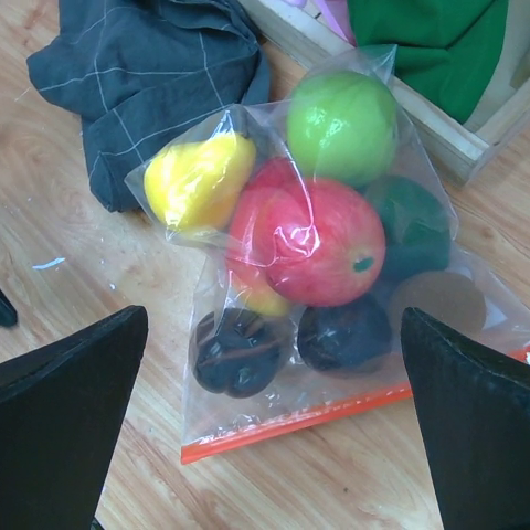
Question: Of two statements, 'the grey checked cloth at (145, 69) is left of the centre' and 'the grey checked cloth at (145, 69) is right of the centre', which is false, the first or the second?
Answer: the second

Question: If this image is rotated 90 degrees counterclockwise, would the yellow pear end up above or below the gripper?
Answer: below

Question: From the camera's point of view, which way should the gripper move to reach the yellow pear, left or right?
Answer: left

